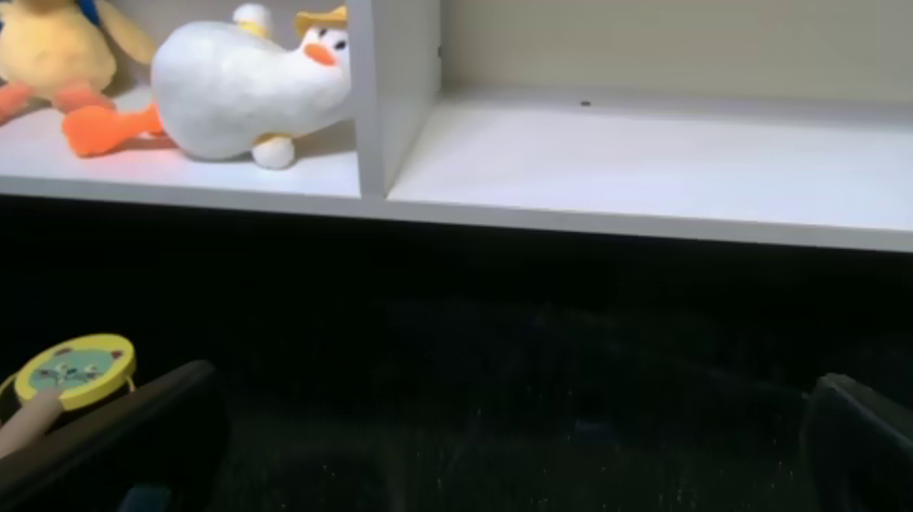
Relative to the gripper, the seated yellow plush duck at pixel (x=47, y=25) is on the left.
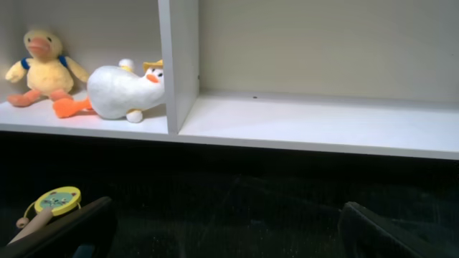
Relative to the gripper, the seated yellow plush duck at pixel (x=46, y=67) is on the left.
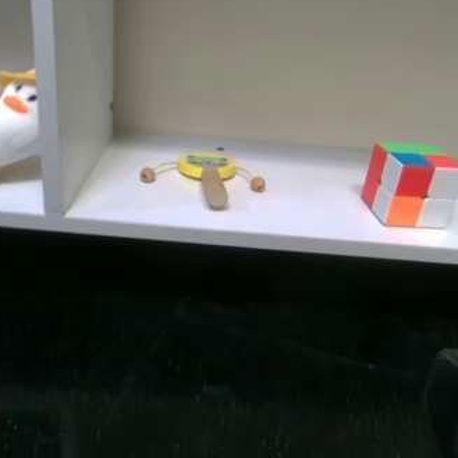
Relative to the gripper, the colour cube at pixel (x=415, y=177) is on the right.
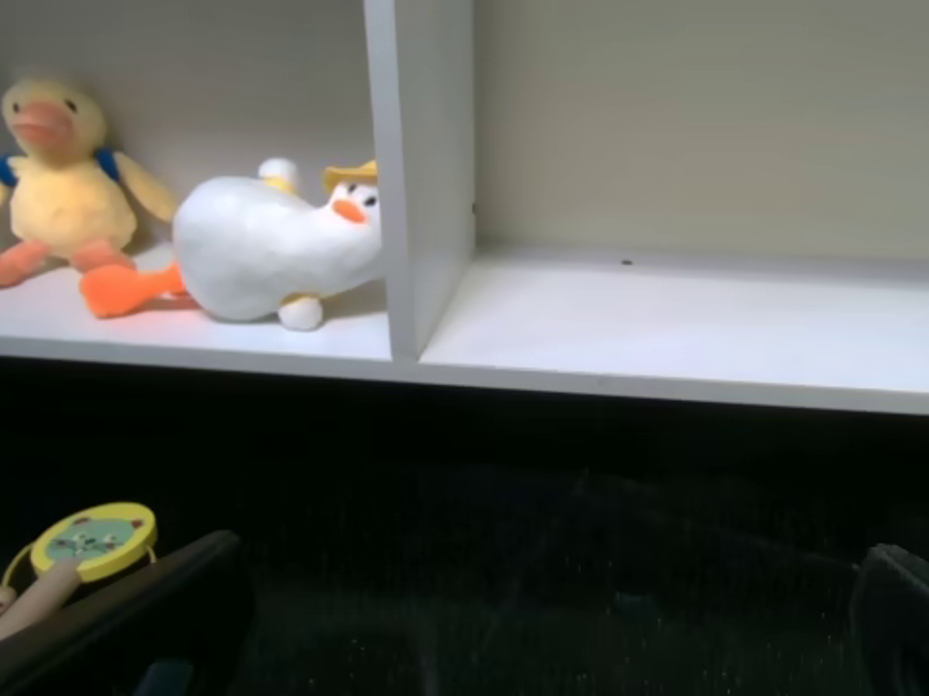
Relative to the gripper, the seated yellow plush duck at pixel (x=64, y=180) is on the left.
